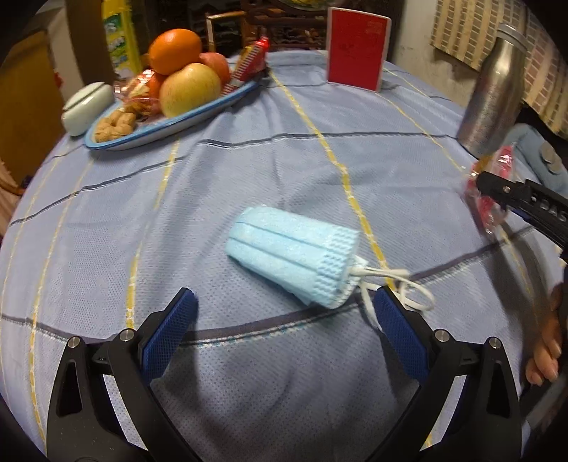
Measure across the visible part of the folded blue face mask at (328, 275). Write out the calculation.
True size ≈ 3.6 cm
Edge pixels: (319, 304), (344, 226)
Size in pixels = √((344 - 319)² + (304 - 226)²) = 82 px
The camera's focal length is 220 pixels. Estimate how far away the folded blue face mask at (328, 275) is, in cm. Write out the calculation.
Depth = focal length · true size / size in pixels = 220 · 3.6 / 82 = 9.7 cm
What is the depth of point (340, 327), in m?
0.11
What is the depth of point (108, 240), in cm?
13.6
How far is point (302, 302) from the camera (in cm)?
11.3
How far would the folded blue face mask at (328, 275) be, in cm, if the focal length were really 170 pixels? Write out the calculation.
Depth = focal length · true size / size in pixels = 170 · 3.6 / 82 = 7.5 cm
